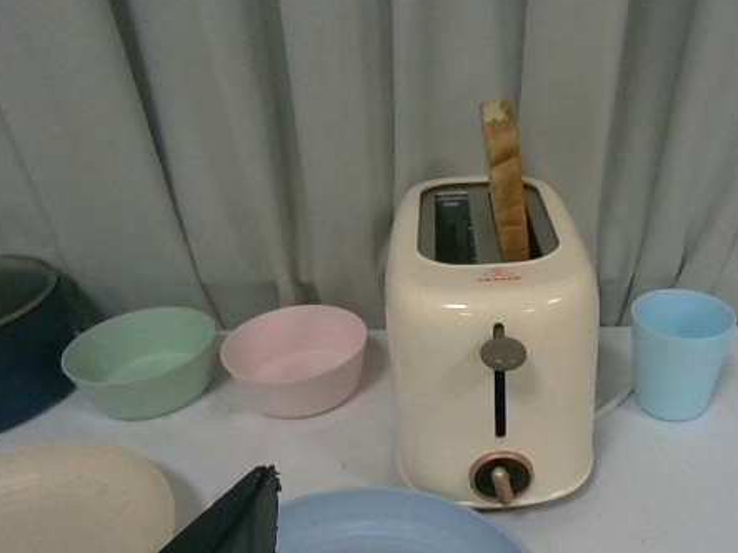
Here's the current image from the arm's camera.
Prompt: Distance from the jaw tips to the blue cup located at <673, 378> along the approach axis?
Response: Approximately 32.4 cm.

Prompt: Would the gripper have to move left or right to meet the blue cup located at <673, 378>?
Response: That's right.

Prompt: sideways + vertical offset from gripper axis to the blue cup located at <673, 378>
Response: The gripper should go 14.1 cm right and 21.0 cm down.

